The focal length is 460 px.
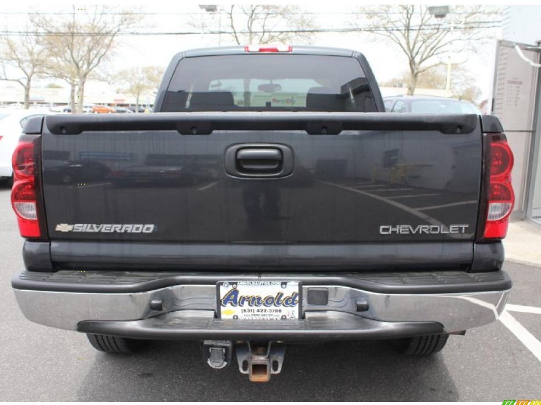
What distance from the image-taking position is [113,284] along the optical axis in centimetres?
210

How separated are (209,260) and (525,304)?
10.7 feet

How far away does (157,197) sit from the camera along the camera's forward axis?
85.1 inches

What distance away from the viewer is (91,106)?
7044 centimetres

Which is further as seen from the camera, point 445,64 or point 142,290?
point 445,64

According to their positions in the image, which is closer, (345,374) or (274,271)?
(274,271)

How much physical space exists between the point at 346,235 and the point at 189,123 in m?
0.90

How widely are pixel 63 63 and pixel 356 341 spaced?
36.6m

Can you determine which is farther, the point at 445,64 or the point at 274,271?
the point at 445,64

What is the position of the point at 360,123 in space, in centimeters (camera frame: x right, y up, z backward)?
(41, 36, -213)

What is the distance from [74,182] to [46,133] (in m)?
0.26

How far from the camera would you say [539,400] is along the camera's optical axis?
2.67 m

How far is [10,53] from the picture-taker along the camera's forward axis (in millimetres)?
34718

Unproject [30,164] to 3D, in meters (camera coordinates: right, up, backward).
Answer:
(-1.14, 0.18, -2.17)

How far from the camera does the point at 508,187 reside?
2.22 metres

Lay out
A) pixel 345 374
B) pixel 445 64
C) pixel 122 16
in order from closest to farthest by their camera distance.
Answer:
1. pixel 345 374
2. pixel 122 16
3. pixel 445 64

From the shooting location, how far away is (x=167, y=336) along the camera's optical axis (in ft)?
6.87

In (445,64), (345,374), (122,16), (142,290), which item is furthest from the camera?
(445,64)

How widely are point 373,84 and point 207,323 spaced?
2604mm

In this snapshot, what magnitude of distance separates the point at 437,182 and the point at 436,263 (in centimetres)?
40

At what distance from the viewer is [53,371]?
289 centimetres

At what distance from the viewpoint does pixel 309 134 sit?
7.01 ft

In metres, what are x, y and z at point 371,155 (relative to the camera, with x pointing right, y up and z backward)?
(0.46, 0.22, -2.14)
